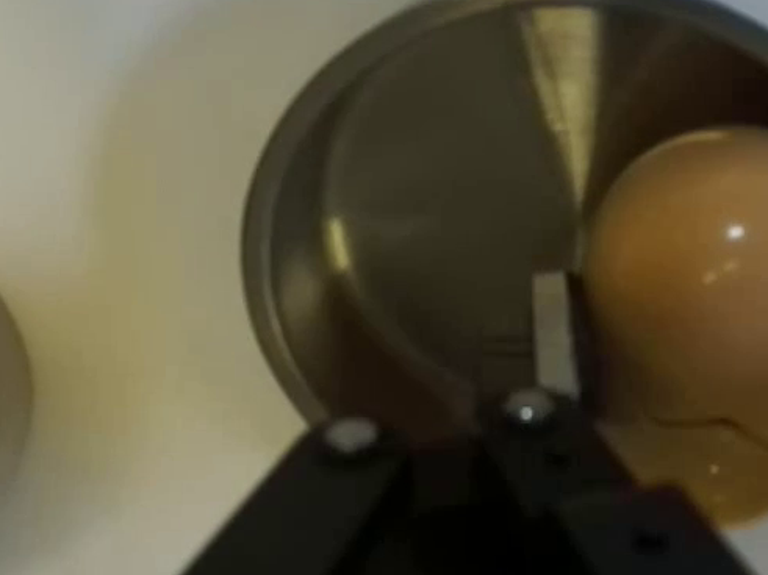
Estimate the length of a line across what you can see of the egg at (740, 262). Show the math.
True span: about 5.6 cm
Edge pixels: (727, 126), (766, 515)
Apparent span = sqrt((766 - 727)^2 + (515 - 126)^2) = 391 px
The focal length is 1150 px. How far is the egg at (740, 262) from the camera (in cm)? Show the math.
Distance from the camera = focal length * true span / apparent span = 1150 * 5.6 / 391 = 16.5 cm
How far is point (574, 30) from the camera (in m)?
0.169
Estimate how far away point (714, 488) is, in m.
0.163
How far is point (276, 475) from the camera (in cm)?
11.3
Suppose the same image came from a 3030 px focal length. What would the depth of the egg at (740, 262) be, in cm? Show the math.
Distance from the camera = focal length * true span / apparent span = 3030 * 5.6 / 391 = 43.4 cm
